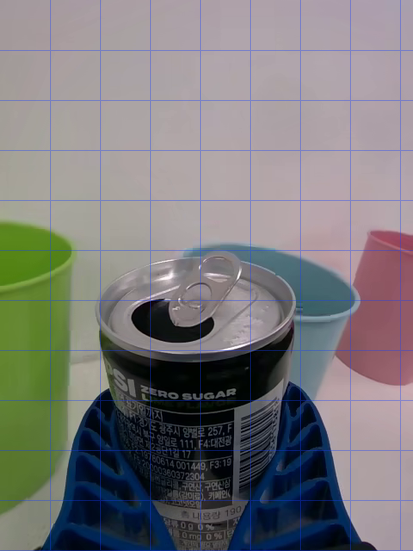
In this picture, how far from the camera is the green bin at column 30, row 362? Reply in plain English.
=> 26.3cm.
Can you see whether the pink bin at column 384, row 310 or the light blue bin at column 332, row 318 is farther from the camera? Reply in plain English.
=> I think the pink bin.
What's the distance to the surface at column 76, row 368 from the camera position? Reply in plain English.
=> Roughly 48.9cm.
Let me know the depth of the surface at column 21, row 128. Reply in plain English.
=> Somewhere near 34.8cm.
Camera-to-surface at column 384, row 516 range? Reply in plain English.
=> Around 34.9cm.
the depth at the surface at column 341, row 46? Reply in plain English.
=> Estimated at 50.0cm.
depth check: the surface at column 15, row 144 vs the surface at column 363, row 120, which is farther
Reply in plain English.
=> That's the surface at column 363, row 120.
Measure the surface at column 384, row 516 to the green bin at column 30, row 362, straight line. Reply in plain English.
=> Looks like 38.1cm.
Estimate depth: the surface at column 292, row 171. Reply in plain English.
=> It's 54.8cm away.
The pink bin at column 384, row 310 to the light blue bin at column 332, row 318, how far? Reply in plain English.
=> It comes to 32.6cm.
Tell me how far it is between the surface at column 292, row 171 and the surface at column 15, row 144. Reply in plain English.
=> 39.4cm or so.
